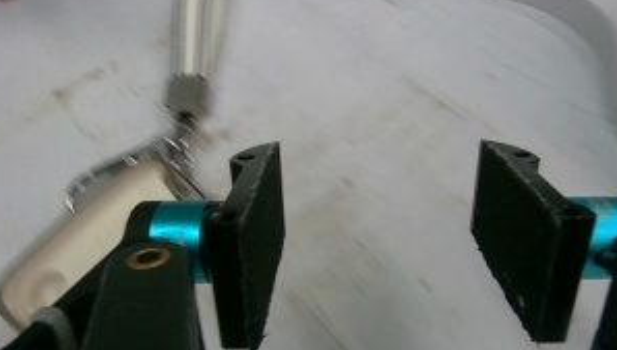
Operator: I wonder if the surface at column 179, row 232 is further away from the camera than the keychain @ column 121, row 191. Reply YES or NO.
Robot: NO.
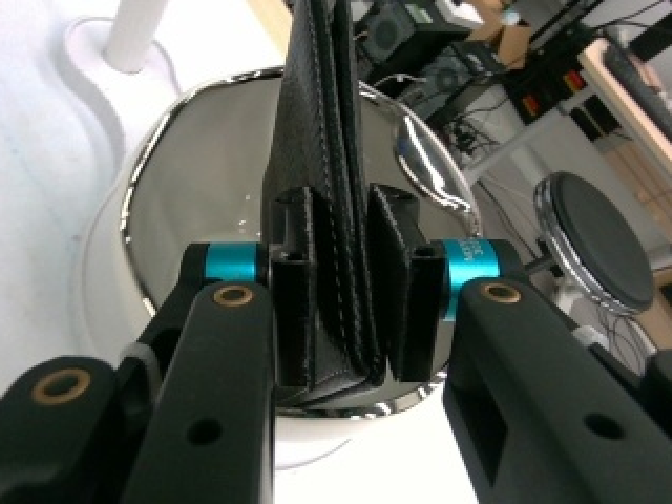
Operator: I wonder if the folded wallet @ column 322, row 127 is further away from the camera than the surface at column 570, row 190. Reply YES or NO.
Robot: NO.
